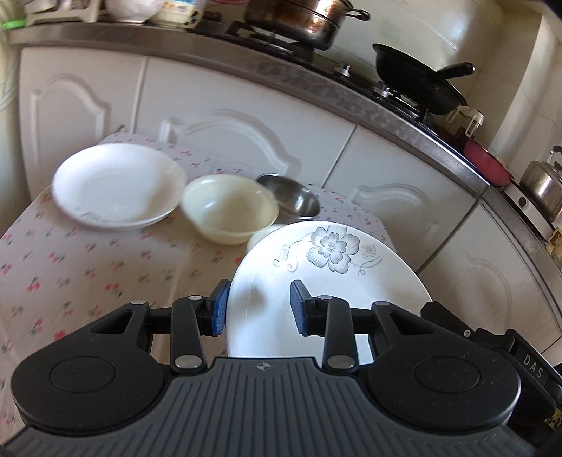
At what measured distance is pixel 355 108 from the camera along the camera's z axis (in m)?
0.394

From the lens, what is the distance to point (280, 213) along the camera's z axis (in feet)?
1.157

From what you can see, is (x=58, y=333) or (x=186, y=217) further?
(x=186, y=217)

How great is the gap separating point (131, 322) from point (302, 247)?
0.130 meters

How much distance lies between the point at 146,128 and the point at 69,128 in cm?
21.9

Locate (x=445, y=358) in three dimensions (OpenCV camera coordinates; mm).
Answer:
(49, 37, 51)

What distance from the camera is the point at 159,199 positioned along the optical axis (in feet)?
0.941

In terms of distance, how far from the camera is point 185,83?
398 mm

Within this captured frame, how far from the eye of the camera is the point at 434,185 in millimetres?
490

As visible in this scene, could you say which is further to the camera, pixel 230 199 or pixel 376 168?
pixel 376 168

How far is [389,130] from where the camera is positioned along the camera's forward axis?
41.8cm

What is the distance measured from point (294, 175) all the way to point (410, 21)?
760 millimetres

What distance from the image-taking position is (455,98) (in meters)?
0.452

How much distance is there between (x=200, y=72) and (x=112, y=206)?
28.3cm

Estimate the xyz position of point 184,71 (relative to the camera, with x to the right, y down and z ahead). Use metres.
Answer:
(-0.148, -0.262, 0.384)

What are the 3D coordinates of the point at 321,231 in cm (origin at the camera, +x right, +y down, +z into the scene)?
(3.9, 0.7, 19.0)

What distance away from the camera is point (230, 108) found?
1.407ft

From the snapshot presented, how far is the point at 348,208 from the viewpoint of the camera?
18.29 inches

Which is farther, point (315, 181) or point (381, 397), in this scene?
point (315, 181)

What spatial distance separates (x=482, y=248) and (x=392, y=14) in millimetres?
789

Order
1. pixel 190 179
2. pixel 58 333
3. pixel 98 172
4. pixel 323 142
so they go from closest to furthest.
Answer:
1. pixel 58 333
2. pixel 98 172
3. pixel 190 179
4. pixel 323 142

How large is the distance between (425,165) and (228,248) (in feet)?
1.448

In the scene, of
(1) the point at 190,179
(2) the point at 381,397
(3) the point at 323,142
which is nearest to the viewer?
(2) the point at 381,397
